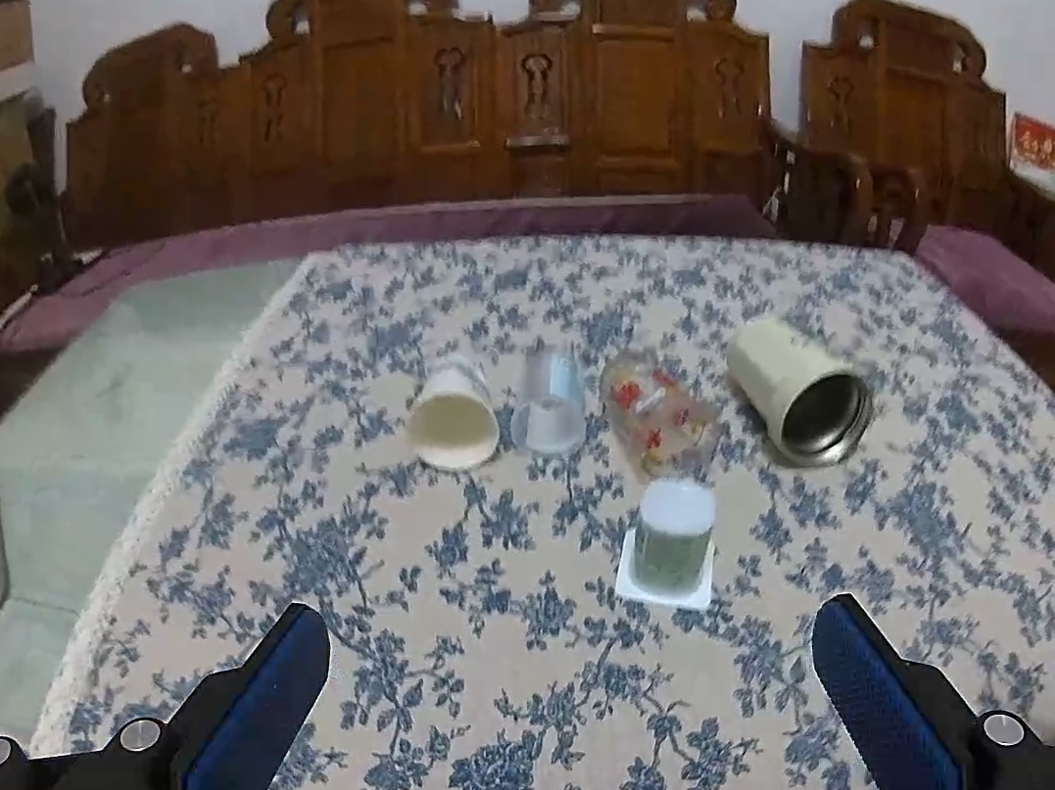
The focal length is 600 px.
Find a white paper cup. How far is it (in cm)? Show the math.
Location: (453, 414)
Edges: (406, 430), (491, 404)
Apparent size = √((491 − 406)² + (430 − 404)²) = 89 px
True size ≈ 6.9 cm
Depth = focal length × true size / apparent size = 600 × 6.9 / 89 = 46.5 cm
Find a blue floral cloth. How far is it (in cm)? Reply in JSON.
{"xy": [476, 652], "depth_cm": 34.3}
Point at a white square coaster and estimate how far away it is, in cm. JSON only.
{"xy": [651, 597], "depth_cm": 37.6}
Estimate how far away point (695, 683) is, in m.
0.327
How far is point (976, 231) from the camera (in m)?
1.432
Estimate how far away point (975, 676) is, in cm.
31.0
